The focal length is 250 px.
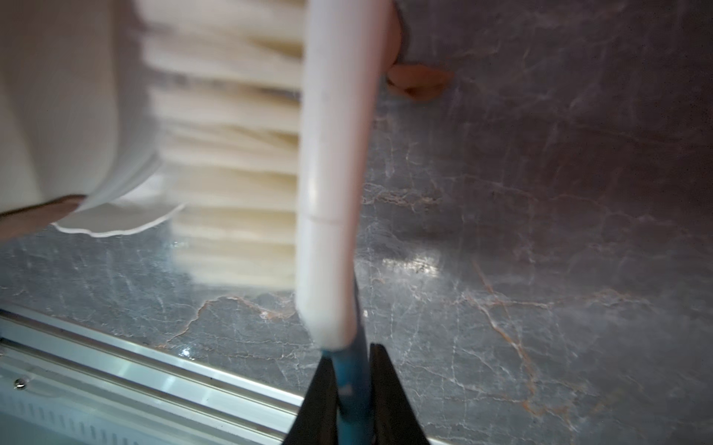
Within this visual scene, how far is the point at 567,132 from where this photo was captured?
11.6cm

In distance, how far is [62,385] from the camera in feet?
0.71

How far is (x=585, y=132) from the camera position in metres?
0.12

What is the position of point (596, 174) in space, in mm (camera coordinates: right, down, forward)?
(116, -20, 118)

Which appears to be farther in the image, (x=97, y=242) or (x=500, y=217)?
(x=97, y=242)

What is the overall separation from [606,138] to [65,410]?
437 mm

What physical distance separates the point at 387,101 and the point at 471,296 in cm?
11.1

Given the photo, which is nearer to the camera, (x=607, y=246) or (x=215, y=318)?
(x=607, y=246)

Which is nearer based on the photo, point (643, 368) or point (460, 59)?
point (460, 59)

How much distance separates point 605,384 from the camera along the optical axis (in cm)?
14.5

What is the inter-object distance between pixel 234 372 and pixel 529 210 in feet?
0.72

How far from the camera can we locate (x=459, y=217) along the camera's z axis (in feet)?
0.44

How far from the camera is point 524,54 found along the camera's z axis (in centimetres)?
11.0

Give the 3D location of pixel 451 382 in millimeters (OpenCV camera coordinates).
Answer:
(64, 97, 160)

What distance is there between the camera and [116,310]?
0.19 meters

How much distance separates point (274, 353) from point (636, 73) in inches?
9.40

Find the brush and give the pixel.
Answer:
(335, 154)

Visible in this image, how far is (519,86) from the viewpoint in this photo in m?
0.11
